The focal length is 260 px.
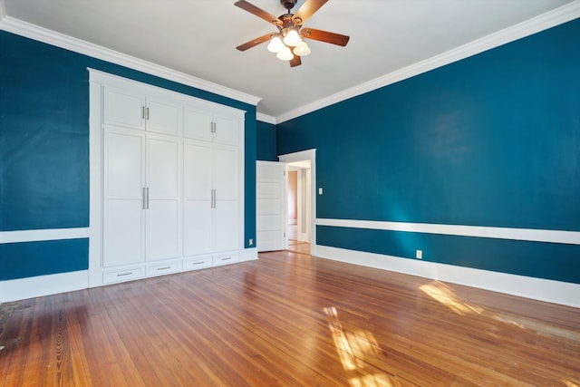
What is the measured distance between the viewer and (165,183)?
4.10 metres

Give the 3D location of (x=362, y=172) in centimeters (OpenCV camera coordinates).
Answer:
(134, -38, 477)

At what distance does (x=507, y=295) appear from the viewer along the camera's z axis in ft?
10.1

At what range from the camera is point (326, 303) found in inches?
114

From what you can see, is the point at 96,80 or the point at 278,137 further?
the point at 278,137

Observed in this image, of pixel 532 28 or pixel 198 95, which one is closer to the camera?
pixel 532 28

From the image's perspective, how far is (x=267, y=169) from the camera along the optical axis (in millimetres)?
6027

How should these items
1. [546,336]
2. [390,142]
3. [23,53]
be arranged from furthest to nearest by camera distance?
1. [390,142]
2. [23,53]
3. [546,336]

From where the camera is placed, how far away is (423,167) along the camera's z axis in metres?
3.99

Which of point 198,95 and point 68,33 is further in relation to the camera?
point 198,95

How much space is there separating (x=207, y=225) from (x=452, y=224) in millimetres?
3848

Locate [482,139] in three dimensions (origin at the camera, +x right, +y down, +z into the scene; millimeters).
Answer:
(2532, -715, 3420)

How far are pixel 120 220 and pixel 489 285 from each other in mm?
4988

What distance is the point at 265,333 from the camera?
2234mm

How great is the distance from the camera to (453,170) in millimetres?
3680

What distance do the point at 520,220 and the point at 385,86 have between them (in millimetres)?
2768

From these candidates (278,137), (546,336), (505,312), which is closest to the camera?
(546,336)

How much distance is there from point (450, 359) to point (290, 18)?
3.19 meters

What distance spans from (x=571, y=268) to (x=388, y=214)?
2.14 m

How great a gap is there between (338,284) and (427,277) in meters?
1.38

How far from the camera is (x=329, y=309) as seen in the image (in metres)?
2.72

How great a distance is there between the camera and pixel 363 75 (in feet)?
14.3

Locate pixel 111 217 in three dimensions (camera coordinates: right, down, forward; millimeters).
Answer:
(-2467, 325, 3586)
